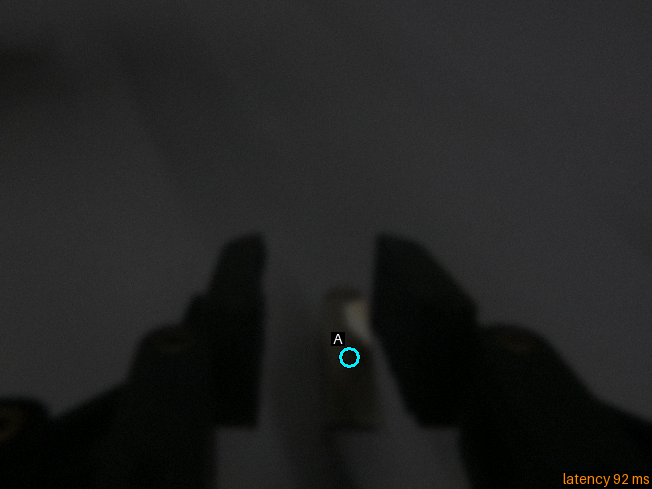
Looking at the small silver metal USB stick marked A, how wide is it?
approximately 0.5 inches

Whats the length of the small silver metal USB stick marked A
approximately 1.5 inches

